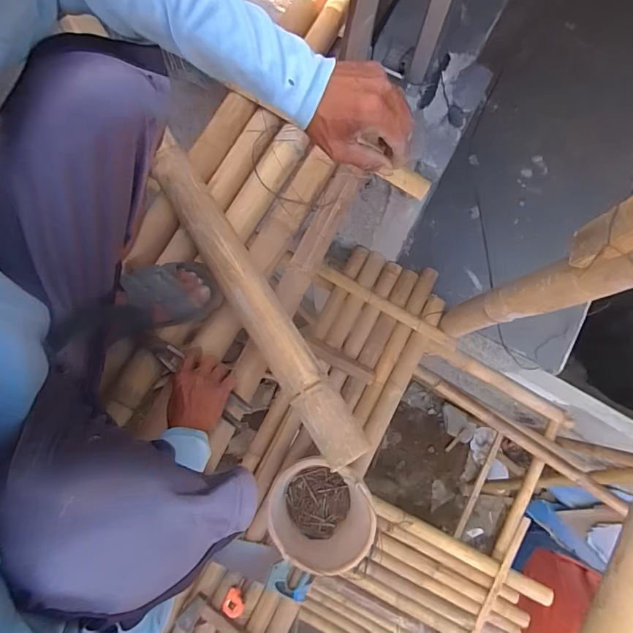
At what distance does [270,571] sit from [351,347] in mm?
702

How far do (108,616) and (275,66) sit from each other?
43.3 centimetres

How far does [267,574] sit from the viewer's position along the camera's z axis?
1.238 meters

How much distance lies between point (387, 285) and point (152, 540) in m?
1.222

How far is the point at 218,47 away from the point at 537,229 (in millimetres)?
1570

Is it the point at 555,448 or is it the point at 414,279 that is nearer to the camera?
the point at 414,279

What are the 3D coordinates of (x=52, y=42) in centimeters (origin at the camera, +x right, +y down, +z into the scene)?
(-21.6, -22.5, 35.0)

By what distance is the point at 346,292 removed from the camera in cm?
143.5

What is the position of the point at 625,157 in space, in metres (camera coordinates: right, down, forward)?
(1.162, -0.598, 1.611)

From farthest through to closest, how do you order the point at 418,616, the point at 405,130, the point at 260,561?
the point at 418,616
the point at 260,561
the point at 405,130

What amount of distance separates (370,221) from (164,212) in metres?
0.666

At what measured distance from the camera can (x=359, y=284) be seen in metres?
1.433

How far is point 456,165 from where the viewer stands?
1599 millimetres

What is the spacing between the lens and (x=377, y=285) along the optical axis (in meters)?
1.433

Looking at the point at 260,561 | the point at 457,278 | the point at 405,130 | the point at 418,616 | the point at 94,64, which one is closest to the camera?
the point at 94,64

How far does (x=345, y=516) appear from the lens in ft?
4.190

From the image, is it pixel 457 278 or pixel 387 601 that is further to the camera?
pixel 387 601

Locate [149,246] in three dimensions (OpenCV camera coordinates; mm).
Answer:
(-296, -124, 759)

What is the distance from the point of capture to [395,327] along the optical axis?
140.2 centimetres

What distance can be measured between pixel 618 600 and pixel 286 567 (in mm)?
1152

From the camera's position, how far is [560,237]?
1.610 metres

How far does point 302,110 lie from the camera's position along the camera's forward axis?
0.400 metres

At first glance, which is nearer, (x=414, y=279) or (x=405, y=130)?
(x=405, y=130)
